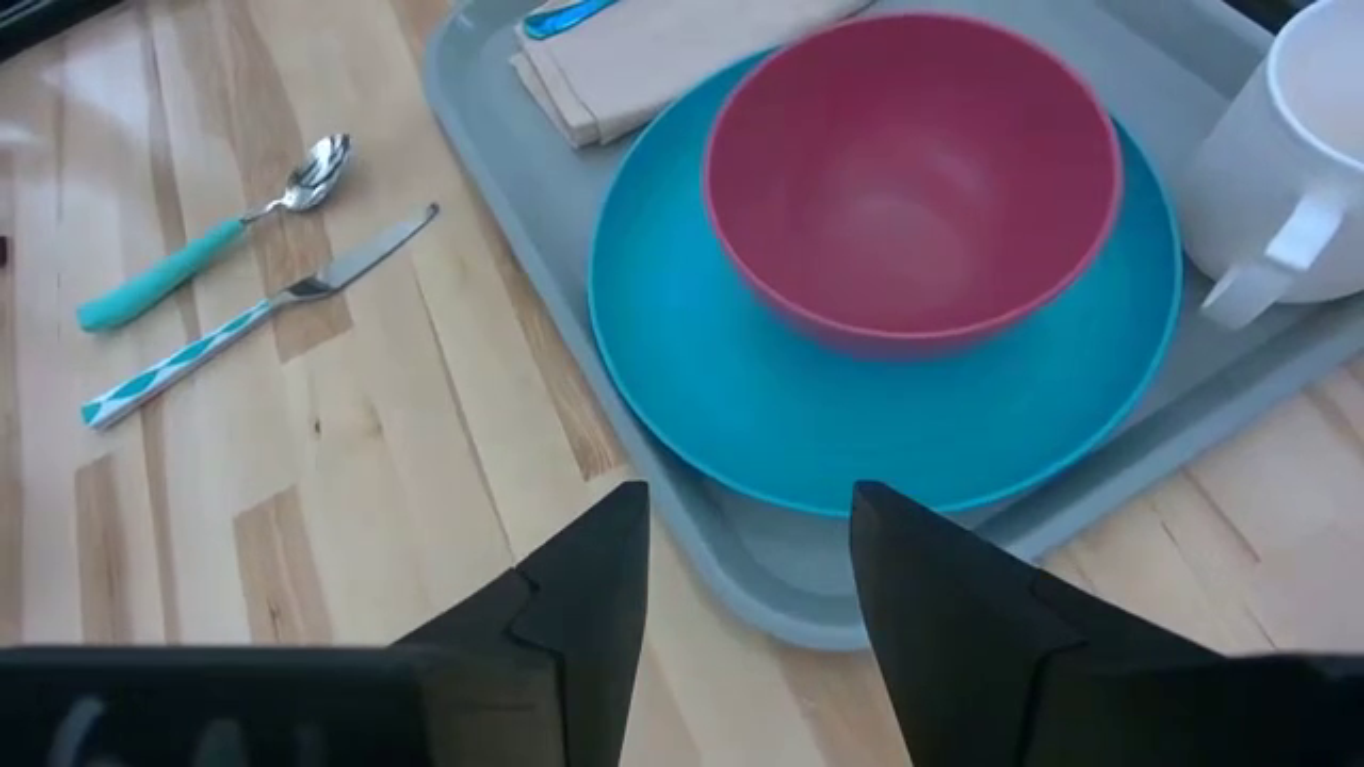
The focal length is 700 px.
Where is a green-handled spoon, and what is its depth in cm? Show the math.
Location: (310, 184)
Edge pixels: (89, 331), (350, 150)
Size in pixels = √((350 − 89)² + (331 − 150)²) = 318 px
Actual size ≈ 18.9 cm
Depth = focal length × actual size / size in pixels = 700 × 18.9 / 318 = 41.6 cm
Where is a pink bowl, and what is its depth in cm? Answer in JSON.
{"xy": [917, 160], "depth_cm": 32.2}
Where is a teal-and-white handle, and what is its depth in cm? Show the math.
Location: (120, 401)
Edge pixels: (86, 421), (268, 314)
Size in pixels = √((268 − 86)² + (421 − 314)²) = 211 px
Actual size ≈ 11.3 cm
Depth = focal length × actual size / size in pixels = 700 × 11.3 / 211 = 37.5 cm
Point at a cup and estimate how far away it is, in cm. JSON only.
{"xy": [1271, 184], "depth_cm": 25.2}
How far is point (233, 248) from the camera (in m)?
0.428
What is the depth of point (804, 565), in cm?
29.3
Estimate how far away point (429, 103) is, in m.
0.422
